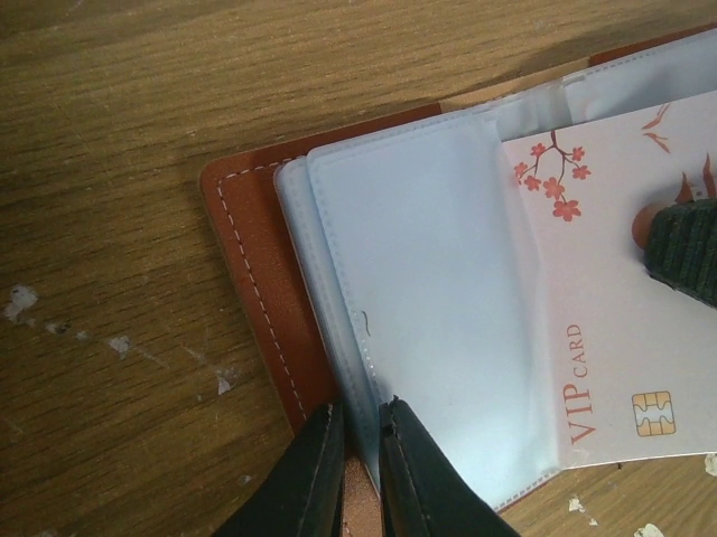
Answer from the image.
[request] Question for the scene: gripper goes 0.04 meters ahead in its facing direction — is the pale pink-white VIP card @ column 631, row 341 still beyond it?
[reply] no
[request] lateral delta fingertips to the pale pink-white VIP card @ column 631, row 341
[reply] Something like 67 millimeters right.
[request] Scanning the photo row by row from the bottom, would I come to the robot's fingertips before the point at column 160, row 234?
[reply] Yes.
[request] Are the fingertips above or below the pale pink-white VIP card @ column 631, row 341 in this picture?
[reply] In the picture, the fingertips are below the pale pink-white VIP card @ column 631, row 341.
